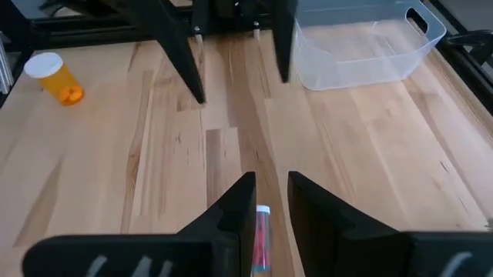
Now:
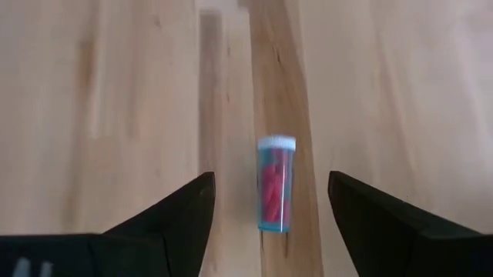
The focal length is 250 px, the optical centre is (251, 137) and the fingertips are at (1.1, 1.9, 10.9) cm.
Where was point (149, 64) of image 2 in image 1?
[172, 165]
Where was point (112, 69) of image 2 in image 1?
[148, 171]
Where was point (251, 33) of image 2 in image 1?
[239, 141]
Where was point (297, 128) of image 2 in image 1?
[271, 199]
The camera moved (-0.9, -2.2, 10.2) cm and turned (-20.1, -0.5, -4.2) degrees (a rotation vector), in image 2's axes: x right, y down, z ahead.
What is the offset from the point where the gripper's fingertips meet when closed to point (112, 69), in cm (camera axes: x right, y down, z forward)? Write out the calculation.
Match in image 1: (148, 171)
Lens distortion: small
Without the rotation = (148, 171) rotated by (20.1, 0.5, 4.2) degrees = (150, 75)
Disparity in x = 150 - 112 = 38 px
Pixels from centre = 150 - 251 = -101 px
Depth = (focal length * move right - pixels from centre * move ahead) / disparity = (250 * (-0.9) - (-101) * 10.2) / 38 = (-225 - (-1030.2)) / 38 = 805.2 / 38 = 21.2 cm
Right of the camera ≈ -11.9 cm
Down from the camera ≈ -5.9 cm
From the fingertips = (right, down, depth) - fingertips = (-11.9, -5.9, 21.2) - (1.1, 1.9, 10.9) = (-13.0, -7.8, 10.3) cm
Between the fingers? no
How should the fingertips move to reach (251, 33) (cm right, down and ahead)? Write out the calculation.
Match in image 1: (239, 141)
Lens distortion: small
Without the rotation = (239, 141) rotated by (20.1, 0.5, 4.2) degrees = (244, 49)
Disparity in y = 49 - 33 = 16 px
Pixels from centre = 49 - 137 = -88 px
Depth = (focal length * move down - pixels from centre * move ahead) / disparity = (250 * (-2.2) - (-88) * 10.2) / 16 = (-550 - (-897.6)) / 16 = 347.6 / 16 = 21.7 cm
Right of the camera = (x - centre x) * depth / focal length = (251 - 251) * 21.7 / 250 = 0.0 cm
Down from the camera = (y - centre y) * depth / focal length = (33 - 137) * 21.7 / 250 = -9.0 cm
From the fingertips = (right, down, depth) - fingertips = (0.0, -9.0, 21.7) - (1.1, 1.9, 10.9) = (-1.1, -10.9, 10.8) cm
Between the fingers? no
